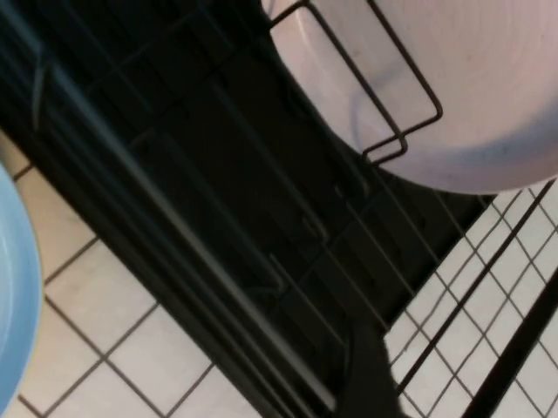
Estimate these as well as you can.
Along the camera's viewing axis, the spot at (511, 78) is 27.0 centimetres out.
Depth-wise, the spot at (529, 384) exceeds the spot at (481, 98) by 12.3 centimetres.
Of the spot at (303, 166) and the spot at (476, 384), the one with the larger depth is the spot at (476, 384).
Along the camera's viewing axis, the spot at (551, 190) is 41.7 centimetres out.
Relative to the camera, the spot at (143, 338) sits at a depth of 28.4 centimetres.
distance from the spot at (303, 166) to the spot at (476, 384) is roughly 20.6 centimetres
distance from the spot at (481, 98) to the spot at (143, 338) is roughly 22.2 centimetres
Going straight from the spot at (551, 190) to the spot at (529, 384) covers 15.1 centimetres.
